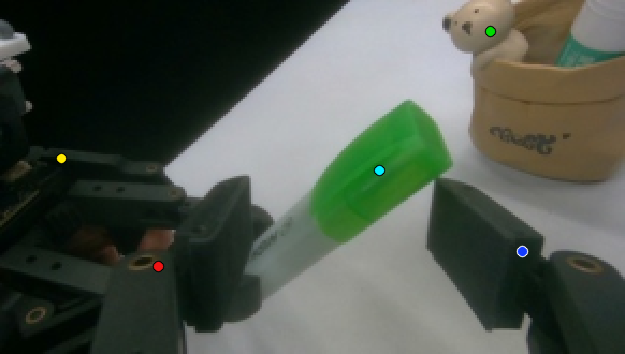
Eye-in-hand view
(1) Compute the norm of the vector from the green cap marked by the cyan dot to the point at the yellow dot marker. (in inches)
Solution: 5.8
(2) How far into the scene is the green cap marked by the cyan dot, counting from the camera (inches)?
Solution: 2.6
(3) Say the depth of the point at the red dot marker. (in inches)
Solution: 2.6
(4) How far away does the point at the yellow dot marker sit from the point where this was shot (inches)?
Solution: 5.6
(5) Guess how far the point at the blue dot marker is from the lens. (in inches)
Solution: 2.5
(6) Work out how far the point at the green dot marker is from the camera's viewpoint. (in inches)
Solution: 5.7
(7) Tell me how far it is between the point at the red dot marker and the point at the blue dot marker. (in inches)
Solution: 2.9
